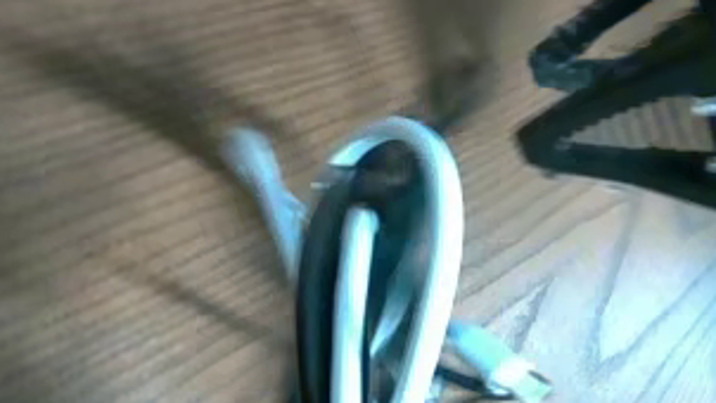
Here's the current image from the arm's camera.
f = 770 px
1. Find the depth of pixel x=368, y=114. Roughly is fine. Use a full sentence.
Seen from the camera, pixel x=368, y=114 lies at a depth of 25 cm.
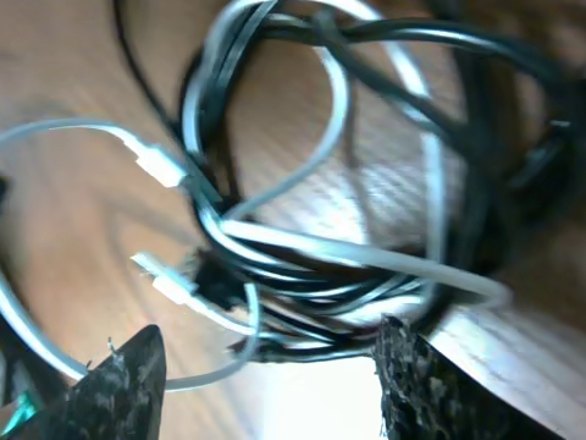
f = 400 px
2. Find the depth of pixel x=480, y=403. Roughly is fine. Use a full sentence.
Seen from the camera, pixel x=480, y=403 lies at a depth of 6 cm.
